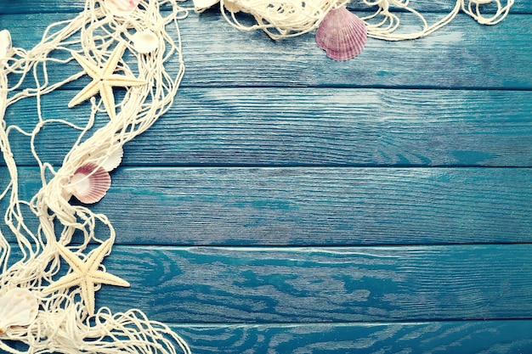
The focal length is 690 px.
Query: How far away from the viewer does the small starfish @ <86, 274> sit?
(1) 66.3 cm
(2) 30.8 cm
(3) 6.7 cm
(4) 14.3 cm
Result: 1
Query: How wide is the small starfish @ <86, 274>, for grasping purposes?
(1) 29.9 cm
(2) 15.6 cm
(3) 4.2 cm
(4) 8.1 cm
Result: 4
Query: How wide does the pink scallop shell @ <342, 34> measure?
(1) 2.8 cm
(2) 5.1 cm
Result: 2
